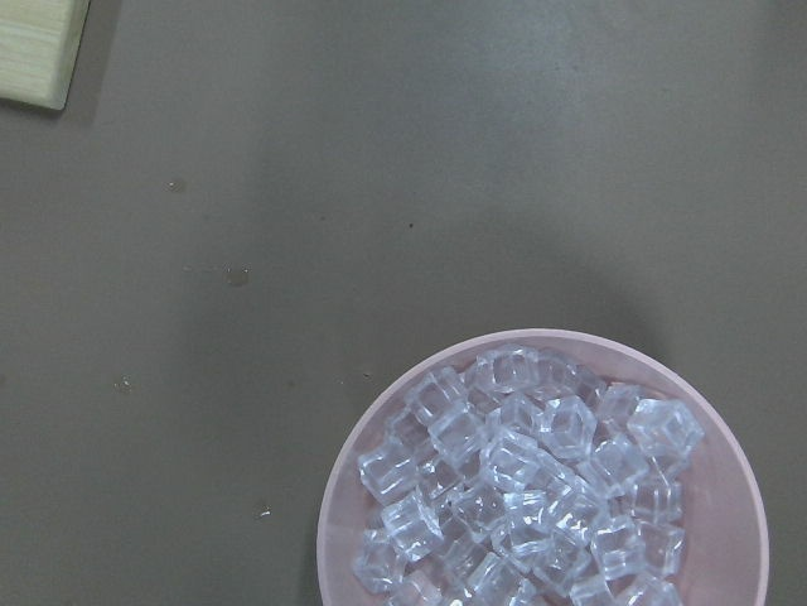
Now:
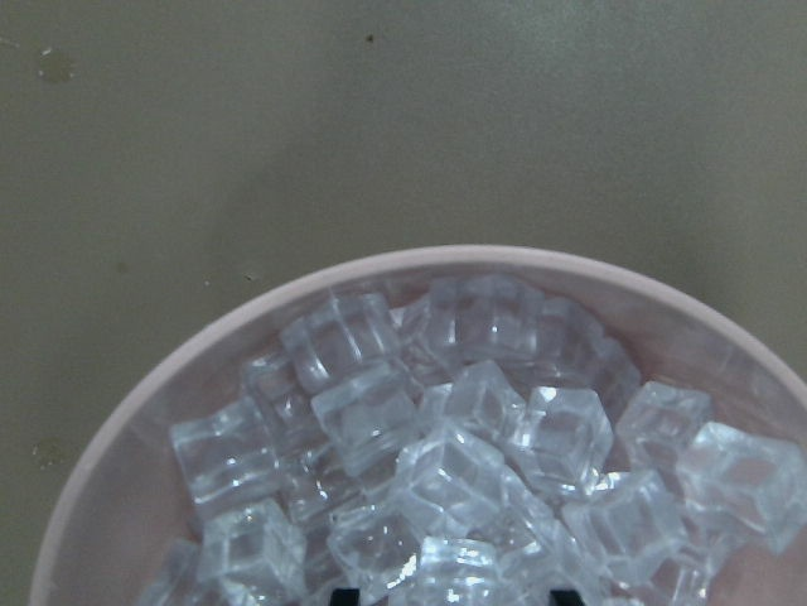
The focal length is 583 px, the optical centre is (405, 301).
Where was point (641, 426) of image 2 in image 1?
[610, 410]
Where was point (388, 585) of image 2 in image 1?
[489, 529]
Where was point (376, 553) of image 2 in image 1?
[478, 513]
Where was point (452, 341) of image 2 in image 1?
[495, 384]
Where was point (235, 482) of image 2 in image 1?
[394, 483]
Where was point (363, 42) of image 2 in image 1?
[407, 228]
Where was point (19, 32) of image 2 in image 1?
[215, 262]
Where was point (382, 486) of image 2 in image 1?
[474, 473]
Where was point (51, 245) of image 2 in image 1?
[247, 379]
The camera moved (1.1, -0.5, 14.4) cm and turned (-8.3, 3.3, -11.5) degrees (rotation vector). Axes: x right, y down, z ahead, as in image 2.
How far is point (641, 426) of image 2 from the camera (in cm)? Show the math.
Match in image 1: (610, 410)
Lens distortion: small
Corrected for the turn = (610, 410) rotated by (8.3, -3.3, 11.5) degrees = (553, 357)
Disparity in x = 553 - 641 = -88 px
Pixels from centre = 553 - 405 = 148 px
Depth = (focal length * move right - pixels from centre * move ahead) / disparity = (583 * 1.1 - 148 * 14.4) / (-88) = (641.3 - 2131.2) / (-88) = -1489.9 / (-88) = 16.9 cm
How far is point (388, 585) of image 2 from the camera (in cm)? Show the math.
Match in image 1: (489, 529)
Lens distortion: small
Corrected for the turn = (489, 529) rotated by (8.3, -3.3, 11.5) degrees = (416, 444)
Disparity in y = 444 - 585 = -141 px
Pixels from centre = 444 - 301 = 143 px
Depth = (focal length * move down - pixels from centre * move ahead) / disparity = (583 * (-0.5) - 143 * 14.4) / (-141) = (-291.5 - 2059.2) / (-141) = -2350.7 / (-141) = 16.7 cm
